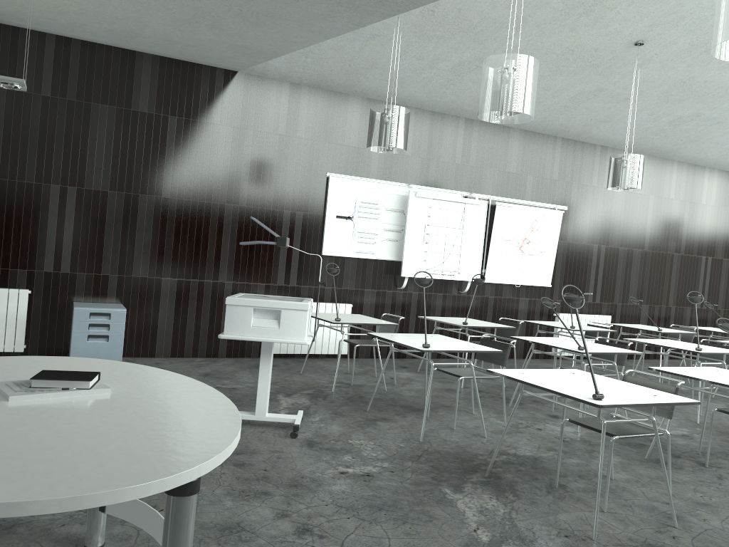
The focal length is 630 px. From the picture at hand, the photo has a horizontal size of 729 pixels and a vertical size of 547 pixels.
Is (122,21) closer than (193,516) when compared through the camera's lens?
No

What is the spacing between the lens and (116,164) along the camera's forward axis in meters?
6.62

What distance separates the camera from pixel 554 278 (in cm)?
925

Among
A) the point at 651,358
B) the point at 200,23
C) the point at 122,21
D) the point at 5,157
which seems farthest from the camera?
the point at 651,358

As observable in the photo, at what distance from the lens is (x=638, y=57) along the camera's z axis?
7.26m

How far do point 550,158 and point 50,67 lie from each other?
648cm

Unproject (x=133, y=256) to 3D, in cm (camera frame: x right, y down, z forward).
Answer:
(-246, -18, 673)

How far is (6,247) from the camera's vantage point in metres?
6.22

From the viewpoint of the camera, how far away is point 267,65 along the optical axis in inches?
278

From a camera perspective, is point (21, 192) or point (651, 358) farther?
point (651, 358)

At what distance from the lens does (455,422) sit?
5.10 metres

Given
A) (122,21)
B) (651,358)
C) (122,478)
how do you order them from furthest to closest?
(651,358) → (122,21) → (122,478)

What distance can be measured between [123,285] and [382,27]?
3.83m

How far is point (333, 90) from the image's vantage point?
764 centimetres

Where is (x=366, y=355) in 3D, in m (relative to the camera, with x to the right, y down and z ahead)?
(0.03, 1.04, 8.02)

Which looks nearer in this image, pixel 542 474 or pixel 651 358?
pixel 542 474

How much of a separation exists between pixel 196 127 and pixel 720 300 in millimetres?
9125

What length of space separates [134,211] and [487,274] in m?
4.60

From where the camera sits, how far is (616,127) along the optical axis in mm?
8953

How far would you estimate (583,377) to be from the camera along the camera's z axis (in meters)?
3.73

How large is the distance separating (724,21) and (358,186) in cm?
540

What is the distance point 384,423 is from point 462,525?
71.9 inches

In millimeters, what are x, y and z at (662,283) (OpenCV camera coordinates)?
(4831, 167, 10236)
